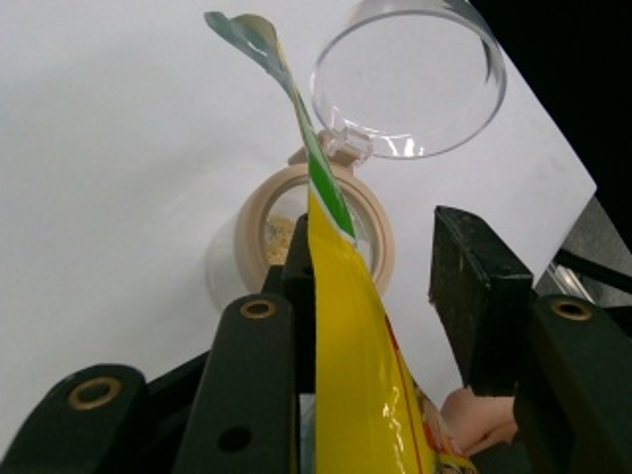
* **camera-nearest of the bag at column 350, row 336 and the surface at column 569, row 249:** The bag at column 350, row 336.
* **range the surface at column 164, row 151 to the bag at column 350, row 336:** 234 mm.
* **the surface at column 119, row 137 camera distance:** 268 mm.
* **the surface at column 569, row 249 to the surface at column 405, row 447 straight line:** 1713 mm.
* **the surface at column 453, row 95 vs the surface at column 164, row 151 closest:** The surface at column 453, row 95.
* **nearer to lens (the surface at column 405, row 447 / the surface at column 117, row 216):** The surface at column 405, row 447.
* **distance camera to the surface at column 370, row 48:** 176 mm.
